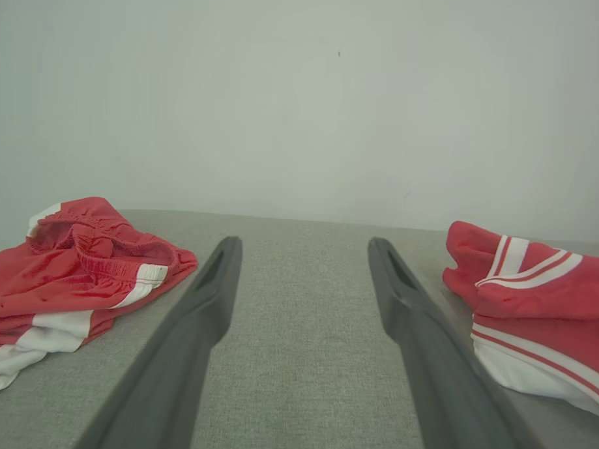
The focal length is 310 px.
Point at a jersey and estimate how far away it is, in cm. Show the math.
Location: (579, 322)
Edges: (563, 400), (594, 257)
Apparent span = sqrt((594 - 563)^2 + (400 - 257)^2) = 146 px
True span ≈ 11.5 cm
Depth = focal length * true span / apparent span = 310 * 11.5 / 146 = 24.4 cm
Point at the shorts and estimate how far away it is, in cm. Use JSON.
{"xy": [57, 289], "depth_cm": 26.0}
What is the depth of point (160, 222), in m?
0.465
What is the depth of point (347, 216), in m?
0.689
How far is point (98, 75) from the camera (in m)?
0.563
